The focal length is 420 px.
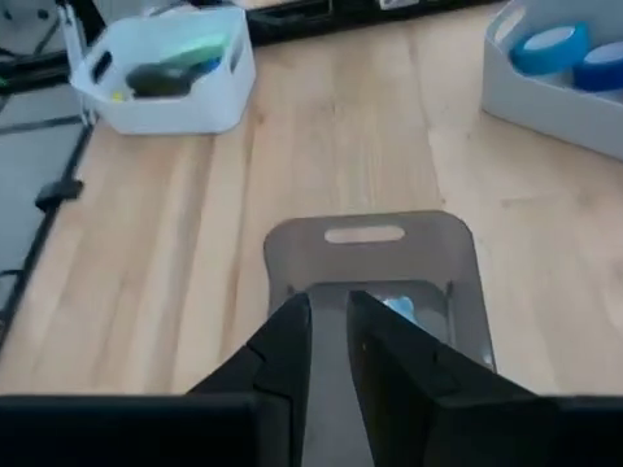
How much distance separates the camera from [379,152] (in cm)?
43.3

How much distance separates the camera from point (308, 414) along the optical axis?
0.301 m

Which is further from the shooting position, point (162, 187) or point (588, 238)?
point (162, 187)

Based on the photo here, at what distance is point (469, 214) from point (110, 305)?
33.8 cm

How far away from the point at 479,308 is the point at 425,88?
26.4 centimetres

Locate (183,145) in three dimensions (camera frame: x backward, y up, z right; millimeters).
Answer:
(-496, 105, -154)

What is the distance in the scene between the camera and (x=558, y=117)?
15.10 inches

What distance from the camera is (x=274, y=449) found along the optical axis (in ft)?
0.136

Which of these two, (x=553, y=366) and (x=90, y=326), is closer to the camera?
(x=553, y=366)

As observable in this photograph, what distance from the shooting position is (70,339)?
37.1cm

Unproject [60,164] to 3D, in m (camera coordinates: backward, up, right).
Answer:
(-1.910, 0.330, -1.195)

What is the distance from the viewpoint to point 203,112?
46.8 centimetres

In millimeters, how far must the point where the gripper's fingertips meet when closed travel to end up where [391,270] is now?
250

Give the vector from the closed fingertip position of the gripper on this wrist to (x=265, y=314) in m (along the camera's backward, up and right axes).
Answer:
(-0.242, -0.049, -0.043)

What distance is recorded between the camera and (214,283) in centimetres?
37.8

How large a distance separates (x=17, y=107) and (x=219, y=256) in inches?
102.84

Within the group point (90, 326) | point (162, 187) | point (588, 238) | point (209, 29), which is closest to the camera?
point (588, 238)

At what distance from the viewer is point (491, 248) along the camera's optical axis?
351 millimetres

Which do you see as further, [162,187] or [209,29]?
[209,29]

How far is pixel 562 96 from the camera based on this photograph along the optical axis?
364 millimetres

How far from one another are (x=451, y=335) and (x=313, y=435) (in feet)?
0.406

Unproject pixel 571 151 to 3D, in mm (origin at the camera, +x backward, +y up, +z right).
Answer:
(-392, 75, 235)

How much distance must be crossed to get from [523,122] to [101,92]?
0.486 metres

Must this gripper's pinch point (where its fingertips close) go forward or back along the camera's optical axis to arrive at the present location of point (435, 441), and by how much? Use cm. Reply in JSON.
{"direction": "back", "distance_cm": 5.3}

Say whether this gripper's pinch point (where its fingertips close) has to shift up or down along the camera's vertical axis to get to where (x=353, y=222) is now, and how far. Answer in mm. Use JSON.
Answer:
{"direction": "up", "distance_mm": 28}

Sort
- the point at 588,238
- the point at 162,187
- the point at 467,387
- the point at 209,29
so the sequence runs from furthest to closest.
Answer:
the point at 209,29 → the point at 162,187 → the point at 588,238 → the point at 467,387

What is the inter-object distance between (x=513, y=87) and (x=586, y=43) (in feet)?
0.299
